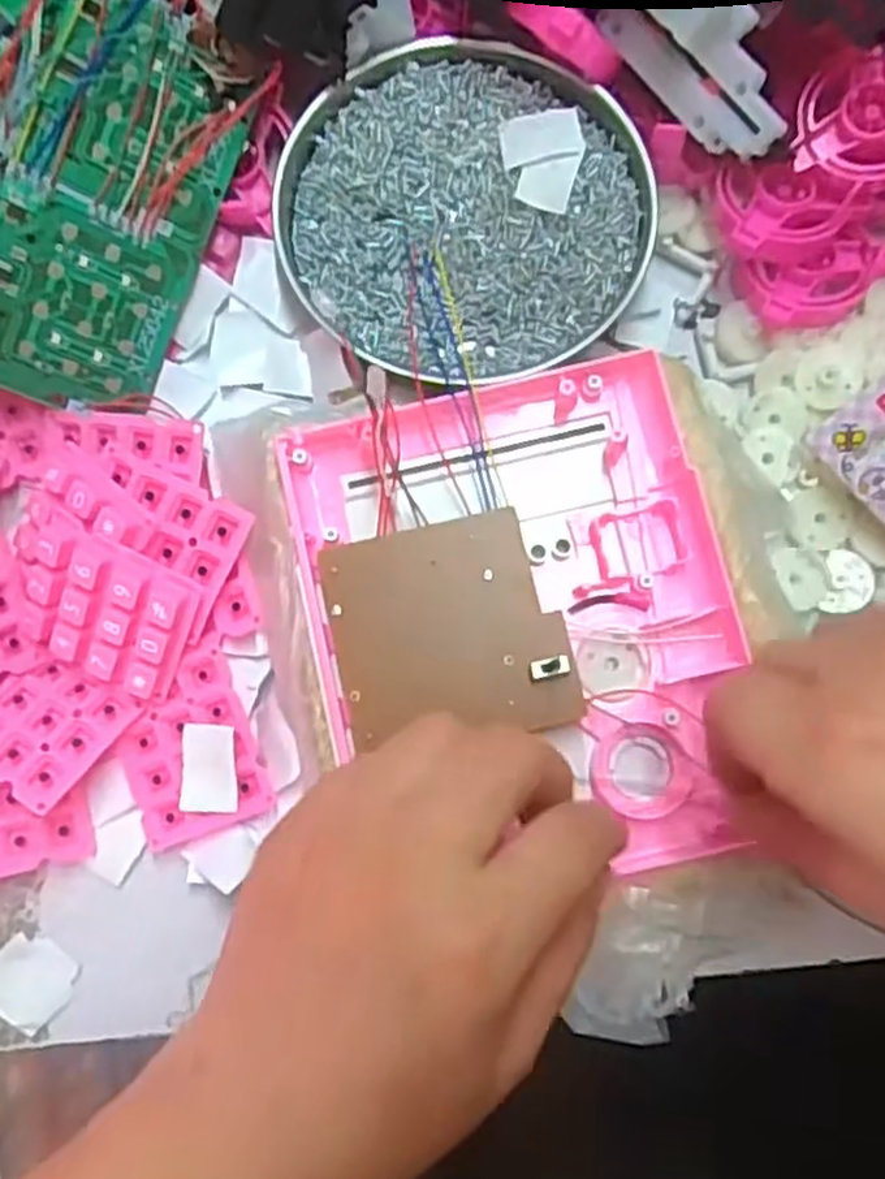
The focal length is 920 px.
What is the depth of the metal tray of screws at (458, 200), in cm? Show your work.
Edges: (273, 210), (658, 210)
Actual size ≈ 14.5 cm
Size in pixels = 658 - 273 = 385 px
Distance = focal length · actual size / size in pixels = 920 · 14.5 / 385 = 34.6 cm
